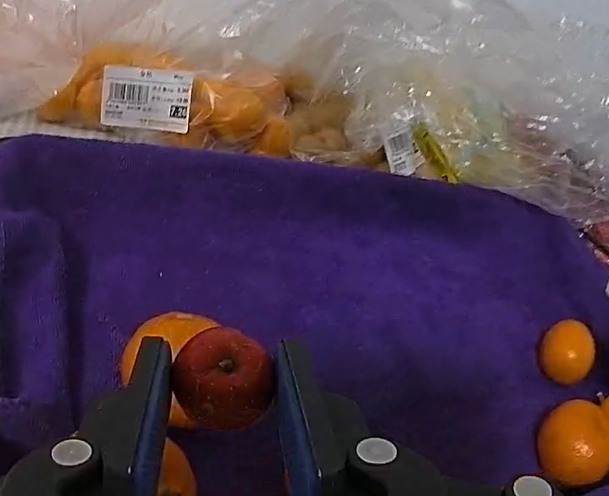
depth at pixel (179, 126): 294mm.
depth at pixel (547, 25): 219mm.
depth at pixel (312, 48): 296mm.
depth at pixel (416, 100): 302mm.
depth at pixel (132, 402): 91mm.
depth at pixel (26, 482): 65mm.
